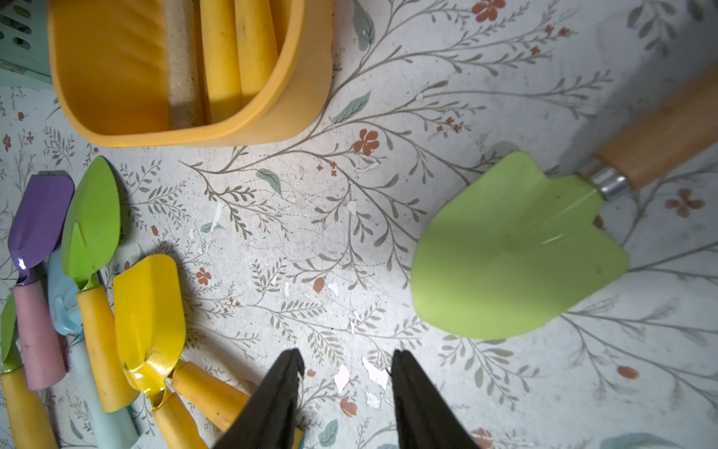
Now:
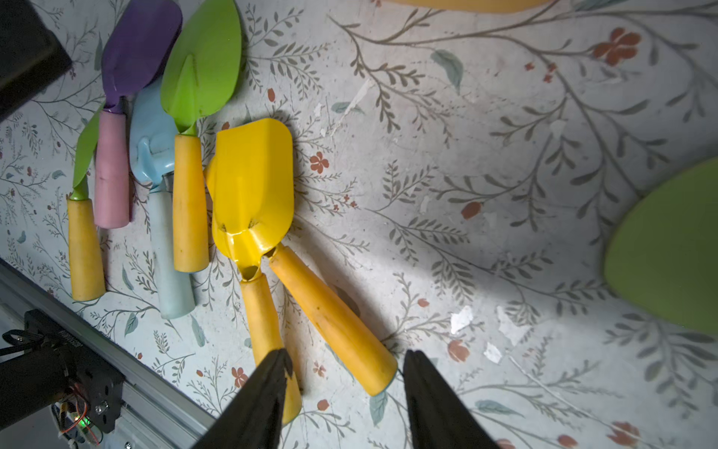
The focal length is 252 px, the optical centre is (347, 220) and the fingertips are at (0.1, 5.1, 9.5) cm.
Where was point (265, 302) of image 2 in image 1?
[178, 421]
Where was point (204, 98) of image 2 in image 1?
[94, 255]
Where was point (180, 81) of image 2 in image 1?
[71, 246]
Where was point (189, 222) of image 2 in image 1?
[107, 364]
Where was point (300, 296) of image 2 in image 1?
[202, 405]
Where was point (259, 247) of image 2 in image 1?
[160, 372]
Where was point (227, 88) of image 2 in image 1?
[112, 239]
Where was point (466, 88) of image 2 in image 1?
[286, 193]
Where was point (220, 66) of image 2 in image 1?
[101, 224]
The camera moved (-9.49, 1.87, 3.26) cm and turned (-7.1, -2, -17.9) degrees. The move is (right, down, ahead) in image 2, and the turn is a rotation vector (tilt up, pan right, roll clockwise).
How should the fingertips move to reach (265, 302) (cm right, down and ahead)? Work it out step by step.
Same point in image 1: (178, 421)
Lens distortion: small
Without the rotation = (178, 421) rotated by (7.1, 2, 17.9) degrees = (158, 318)
Parallax in x = 158 − 265 = -107 px
Pixels from centre = 158 − 347 = -189 px
Depth = (focal length × move right − pixels from centre × move ahead) ÷ parallax = (252 × (-9.49) − (-189) × 3.26) ÷ (-107) = (-2391.48 − (-616.14)) ÷ (-107) = -1775.34 ÷ (-107) = 16.6 cm
Right of the camera ≈ -5.4 cm
Down from the camera ≈ 5.0 cm
Offset = (right, down, depth) − fingertips = (-5.4, 5.0, 16.6) − (0.1, 5.1, 9.5) = (-5.5, -0.1, 7.1) cm
Would closing now pinch that exact spot? no
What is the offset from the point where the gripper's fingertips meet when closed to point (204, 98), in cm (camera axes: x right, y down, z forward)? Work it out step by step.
Same point in image 1: (94, 255)
Lens distortion: small
Without the rotation = (94, 255) rotated by (7.1, 2, 17.9) degrees = (115, 147)
Parallax in x = 115 − 204 = -89 px
Pixels from centre = 115 − 347 = -232 px
Depth = (focal length × move right − pixels from centre × move ahead) ÷ parallax = (252 × (-9.49) − (-232) × 3.26) ÷ (-89) = (-2391.48 − (-756.32)) ÷ (-89) = -1635.16 ÷ (-89) = 18.4 cm
Right of the camera ≈ -10.5 cm
Down from the camera ≈ -8.2 cm
Offset = (right, down, depth) − fingertips = (-10.5, -8.2, 18.4) − (0.1, 5.1, 9.5) = (-10.6, -13.3, 8.9) cm
Would closing now pinch that exact spot? no
